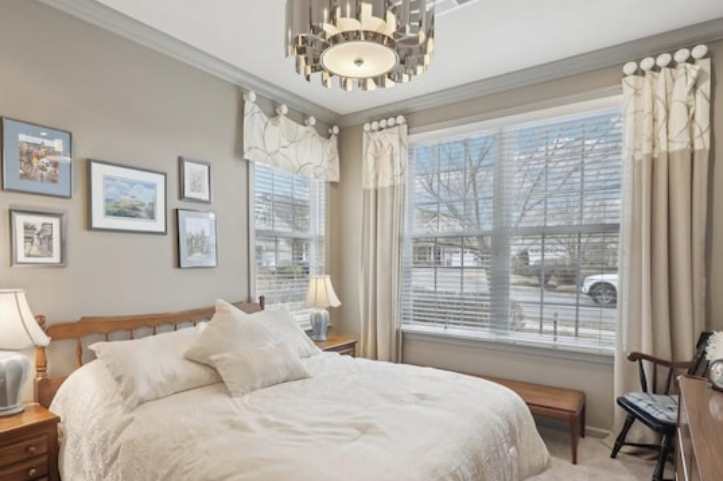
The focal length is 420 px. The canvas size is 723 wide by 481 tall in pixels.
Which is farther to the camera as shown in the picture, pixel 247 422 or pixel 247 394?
pixel 247 394

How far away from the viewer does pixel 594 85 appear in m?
3.25

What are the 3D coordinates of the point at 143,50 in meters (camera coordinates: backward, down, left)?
(-2.81, -1.27, 1.47)

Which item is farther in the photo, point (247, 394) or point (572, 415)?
point (572, 415)

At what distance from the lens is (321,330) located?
378 cm

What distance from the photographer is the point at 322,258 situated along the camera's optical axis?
434 centimetres

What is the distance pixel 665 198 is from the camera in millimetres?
2879

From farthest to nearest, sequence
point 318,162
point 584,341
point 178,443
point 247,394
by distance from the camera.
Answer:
point 318,162
point 584,341
point 247,394
point 178,443

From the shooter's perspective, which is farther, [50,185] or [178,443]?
[50,185]

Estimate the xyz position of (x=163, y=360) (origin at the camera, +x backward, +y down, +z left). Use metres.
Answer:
(-2.17, 0.64, 1.05)

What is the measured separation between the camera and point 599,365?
10.5 feet

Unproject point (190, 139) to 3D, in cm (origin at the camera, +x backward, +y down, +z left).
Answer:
(-310, -75, 127)

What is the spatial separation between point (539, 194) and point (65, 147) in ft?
11.1

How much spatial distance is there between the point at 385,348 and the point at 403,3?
121 inches

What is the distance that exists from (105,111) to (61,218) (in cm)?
73

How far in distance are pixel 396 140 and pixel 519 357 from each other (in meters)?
2.26

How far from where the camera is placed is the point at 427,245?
409 centimetres

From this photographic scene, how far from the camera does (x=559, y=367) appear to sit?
11.1 feet

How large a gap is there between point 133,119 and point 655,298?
3712 millimetres

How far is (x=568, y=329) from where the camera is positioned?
338 cm

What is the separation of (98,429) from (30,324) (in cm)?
63

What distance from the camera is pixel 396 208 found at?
161 inches

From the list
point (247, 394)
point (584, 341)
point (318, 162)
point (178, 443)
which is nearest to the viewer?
point (178, 443)
